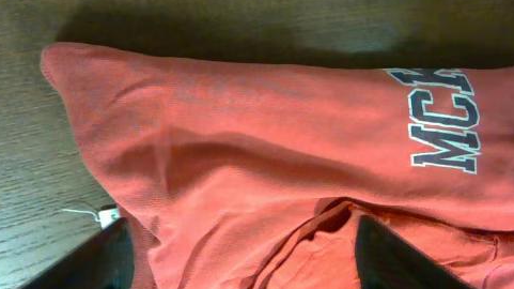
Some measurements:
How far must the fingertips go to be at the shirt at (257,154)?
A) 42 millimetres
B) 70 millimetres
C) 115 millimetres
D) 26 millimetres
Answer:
B)
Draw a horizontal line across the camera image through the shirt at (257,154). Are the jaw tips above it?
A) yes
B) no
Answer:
B)
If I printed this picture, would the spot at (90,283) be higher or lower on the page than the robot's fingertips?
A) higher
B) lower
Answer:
B)
